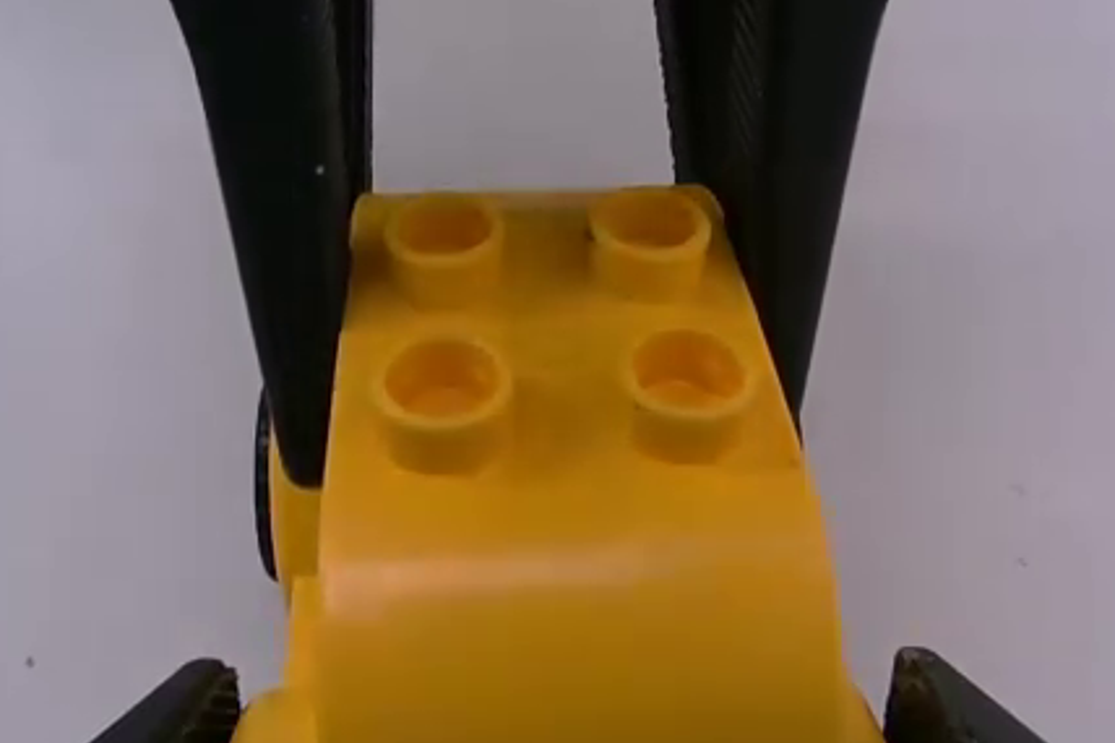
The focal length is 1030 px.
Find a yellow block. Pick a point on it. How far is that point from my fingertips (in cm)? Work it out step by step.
Where the fingertips would meet: pixel (560, 715), depth ≈ 9.5 cm
Yellow block: pixel (577, 679), depth ≈ 6.3 cm
Forward = object depth − fingertip depth = 6.3 − 9.5 = -3.2 cm
Right of the fingertips ≈ 0.1 cm
Down from the fingertips ≈ -1.4 cm
Distance = √(forward² + right² + down²) = √((-3.2)² + 0.1² + (-1.4)²) = 3.5 cm
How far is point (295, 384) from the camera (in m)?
0.079
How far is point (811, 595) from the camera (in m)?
0.065
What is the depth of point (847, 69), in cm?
7.4
